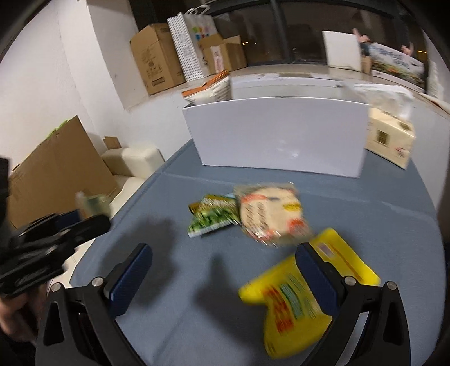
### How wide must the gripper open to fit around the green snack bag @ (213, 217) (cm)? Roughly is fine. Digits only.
5

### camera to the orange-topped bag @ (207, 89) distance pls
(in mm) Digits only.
232

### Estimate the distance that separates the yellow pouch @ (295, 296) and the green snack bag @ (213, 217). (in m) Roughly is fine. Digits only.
0.12

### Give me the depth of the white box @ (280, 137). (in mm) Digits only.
226

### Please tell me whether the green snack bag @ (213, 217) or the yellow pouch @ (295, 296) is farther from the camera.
green snack bag

